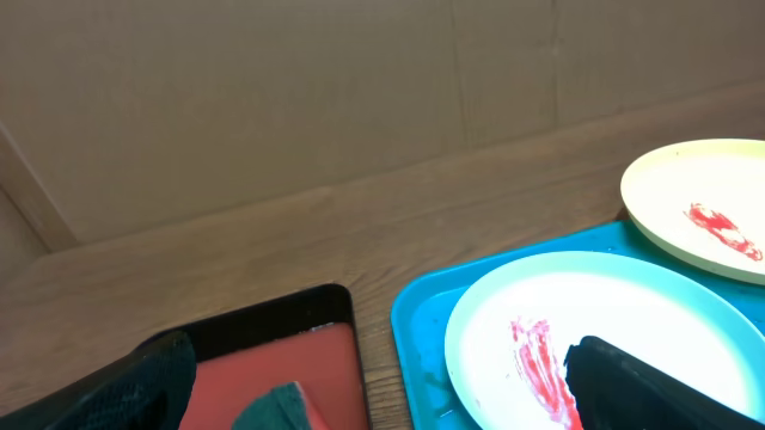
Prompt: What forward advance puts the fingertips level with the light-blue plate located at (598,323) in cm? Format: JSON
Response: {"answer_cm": 14.9}

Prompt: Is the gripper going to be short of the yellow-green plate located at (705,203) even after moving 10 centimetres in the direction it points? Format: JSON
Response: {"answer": true}

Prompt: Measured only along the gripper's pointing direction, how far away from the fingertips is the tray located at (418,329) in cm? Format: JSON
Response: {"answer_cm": 17.3}

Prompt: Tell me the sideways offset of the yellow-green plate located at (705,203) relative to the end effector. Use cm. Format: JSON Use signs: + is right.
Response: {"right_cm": 29.4}

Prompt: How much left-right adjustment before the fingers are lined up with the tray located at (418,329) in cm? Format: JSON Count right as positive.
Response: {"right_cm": 2.9}

